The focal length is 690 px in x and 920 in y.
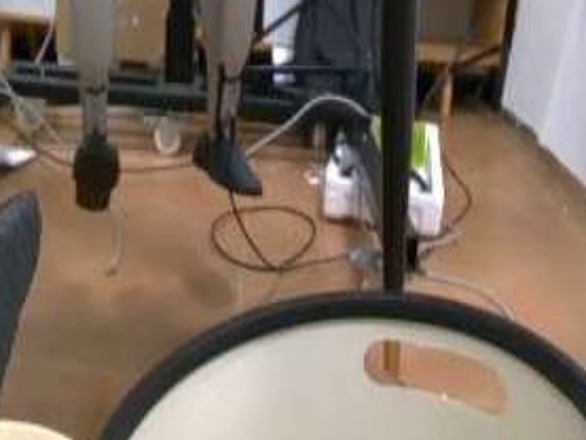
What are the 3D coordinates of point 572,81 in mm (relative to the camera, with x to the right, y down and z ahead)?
(731, -273, 1828)

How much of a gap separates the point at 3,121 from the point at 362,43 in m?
1.076

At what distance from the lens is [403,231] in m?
1.041

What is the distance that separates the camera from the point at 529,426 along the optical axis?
0.358 m

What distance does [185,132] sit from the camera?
196.2 cm

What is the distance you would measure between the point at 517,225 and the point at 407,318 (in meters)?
1.471

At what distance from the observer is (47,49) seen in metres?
2.303

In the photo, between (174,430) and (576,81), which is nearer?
(174,430)

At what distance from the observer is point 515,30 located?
222.4 cm

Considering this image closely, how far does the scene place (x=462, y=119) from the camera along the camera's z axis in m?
2.487

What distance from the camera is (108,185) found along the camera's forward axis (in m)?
1.171

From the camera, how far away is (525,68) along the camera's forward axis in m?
2.138

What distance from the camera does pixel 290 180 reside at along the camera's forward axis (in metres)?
1.853

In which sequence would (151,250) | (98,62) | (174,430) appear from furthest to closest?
(151,250) > (98,62) > (174,430)

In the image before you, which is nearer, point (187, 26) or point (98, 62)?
point (98, 62)

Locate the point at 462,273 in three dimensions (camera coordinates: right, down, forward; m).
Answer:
(0.374, 0.089, 1.544)

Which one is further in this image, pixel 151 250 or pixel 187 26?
pixel 187 26

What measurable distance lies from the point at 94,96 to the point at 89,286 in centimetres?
33.8

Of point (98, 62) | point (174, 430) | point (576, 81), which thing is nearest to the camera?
point (174, 430)

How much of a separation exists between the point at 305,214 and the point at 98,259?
1.706ft

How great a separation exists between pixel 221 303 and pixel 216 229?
0.904 ft

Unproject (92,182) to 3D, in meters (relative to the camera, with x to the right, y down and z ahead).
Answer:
(-0.345, -0.048, 1.157)

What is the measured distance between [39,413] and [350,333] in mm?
761
